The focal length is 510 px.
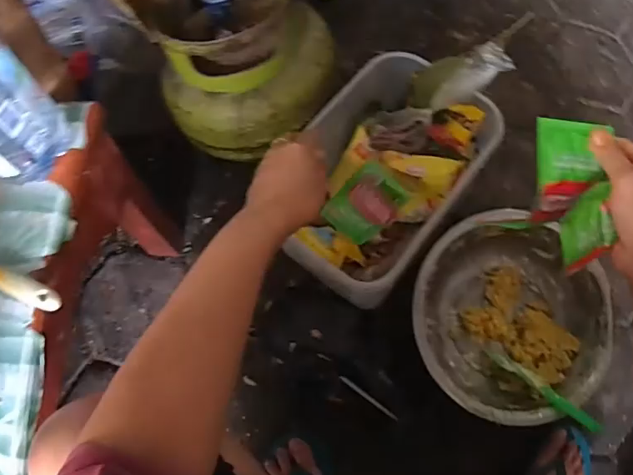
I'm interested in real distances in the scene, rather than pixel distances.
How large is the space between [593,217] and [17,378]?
0.494 metres

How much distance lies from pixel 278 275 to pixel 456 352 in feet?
0.893

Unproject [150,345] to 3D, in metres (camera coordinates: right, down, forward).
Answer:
(-0.109, 0.068, 0.318)

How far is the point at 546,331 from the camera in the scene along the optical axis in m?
0.658

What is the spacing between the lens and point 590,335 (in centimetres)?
62.8

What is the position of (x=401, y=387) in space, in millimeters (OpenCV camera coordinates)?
(111, 196, 650)

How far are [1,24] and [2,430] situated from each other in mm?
365

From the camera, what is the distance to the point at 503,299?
0.686 meters

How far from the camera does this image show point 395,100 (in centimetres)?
68.0

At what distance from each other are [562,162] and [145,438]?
359mm

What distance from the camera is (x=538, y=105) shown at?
83.5 centimetres

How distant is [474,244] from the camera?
0.701 m

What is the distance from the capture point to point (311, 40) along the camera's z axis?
652 mm

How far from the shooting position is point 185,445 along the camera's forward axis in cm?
28.1

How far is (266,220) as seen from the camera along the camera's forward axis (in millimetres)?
399

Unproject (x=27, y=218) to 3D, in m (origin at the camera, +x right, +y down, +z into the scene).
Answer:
(-0.276, -0.026, 0.434)
